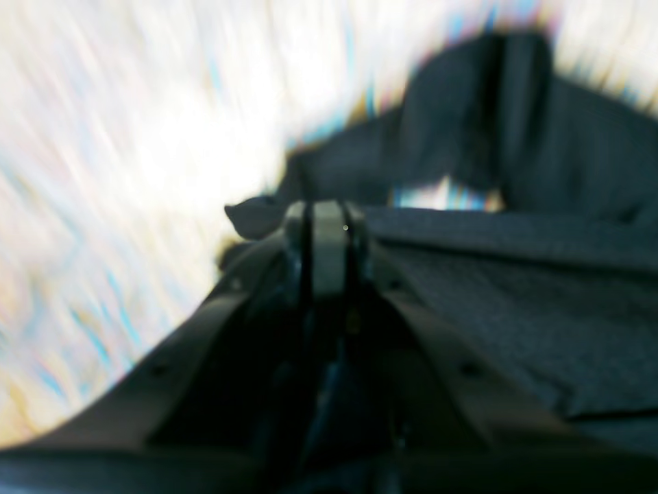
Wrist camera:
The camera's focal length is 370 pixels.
**Question:** i need the depth for the spot at pixel (29, 100)
Reply in plain English.
**Answer:** The spot at pixel (29, 100) sits 23.6 centimeters from the camera.

**Question:** What's the camera's distance to the spot at pixel (616, 53)? Reply in plain English.
**Answer:** The range from the camera to the spot at pixel (616, 53) is 21.5 centimeters.

**Question:** does the spot at pixel (519, 402) sit closer to the lens than the spot at pixel (358, 127) does
Yes or no?
**Answer:** Yes

